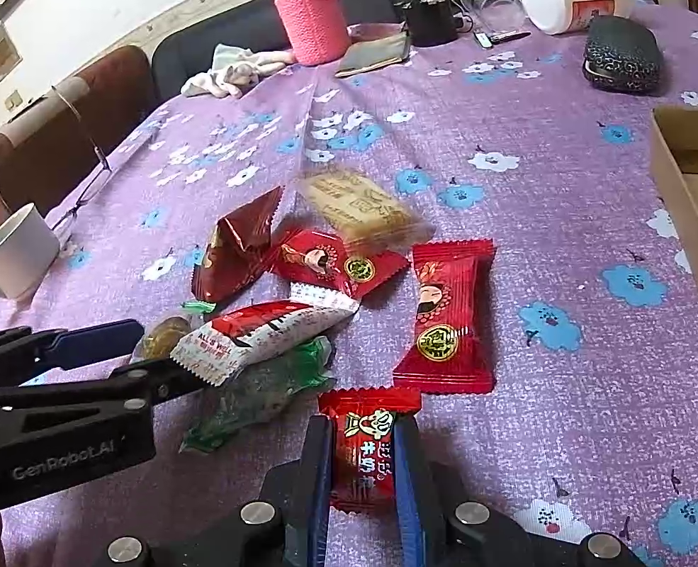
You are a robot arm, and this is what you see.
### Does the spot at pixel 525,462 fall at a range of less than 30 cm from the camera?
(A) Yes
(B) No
(A)

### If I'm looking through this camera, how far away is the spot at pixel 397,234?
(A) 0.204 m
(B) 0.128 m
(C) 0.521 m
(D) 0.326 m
(A)

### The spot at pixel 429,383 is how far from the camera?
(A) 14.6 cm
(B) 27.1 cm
(A)

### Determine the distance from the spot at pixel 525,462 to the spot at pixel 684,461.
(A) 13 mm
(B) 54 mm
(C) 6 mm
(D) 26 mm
(B)

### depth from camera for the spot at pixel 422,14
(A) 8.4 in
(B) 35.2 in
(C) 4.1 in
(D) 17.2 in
(D)

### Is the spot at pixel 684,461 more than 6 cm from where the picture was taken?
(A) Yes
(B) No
(A)

